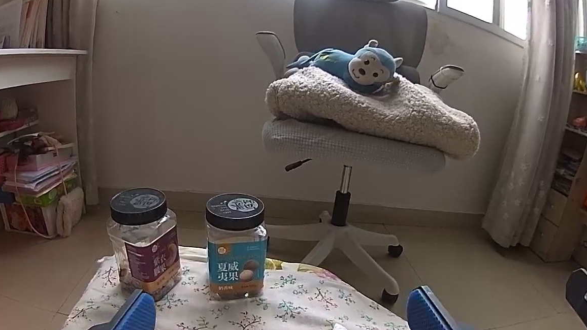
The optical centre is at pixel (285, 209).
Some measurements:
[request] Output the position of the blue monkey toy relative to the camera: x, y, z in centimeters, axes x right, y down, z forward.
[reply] [21.2, -33.3, 69.6]
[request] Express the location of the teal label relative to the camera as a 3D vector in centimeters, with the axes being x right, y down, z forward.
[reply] [-7.2, 9.2, 48.1]
